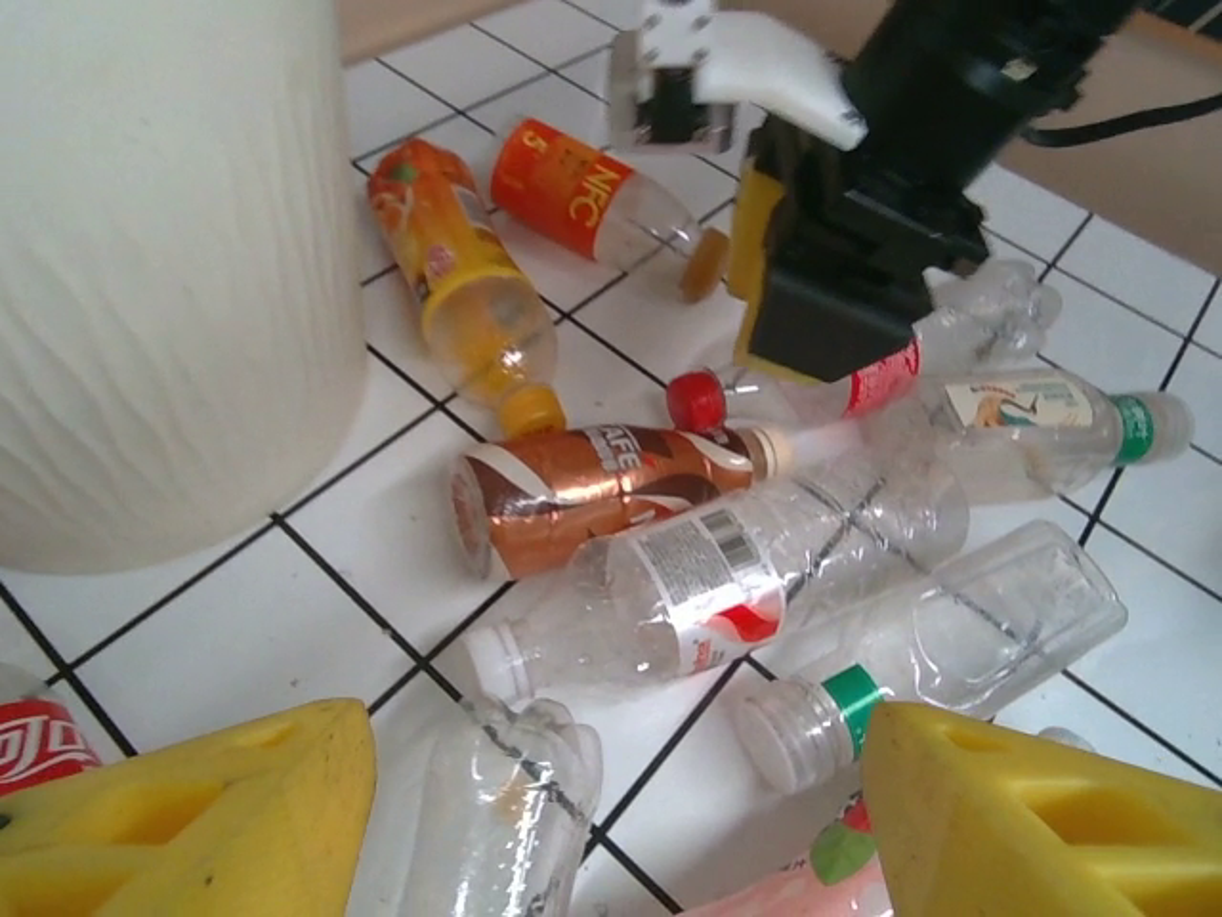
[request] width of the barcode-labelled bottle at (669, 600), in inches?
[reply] 2.4 in
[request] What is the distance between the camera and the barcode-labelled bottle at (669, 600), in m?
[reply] 0.284 m or so.
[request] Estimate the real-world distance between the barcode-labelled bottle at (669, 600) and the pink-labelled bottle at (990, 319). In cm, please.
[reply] They're about 30.9 cm apart.
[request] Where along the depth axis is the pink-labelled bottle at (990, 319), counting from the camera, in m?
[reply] Around 0.461 m.
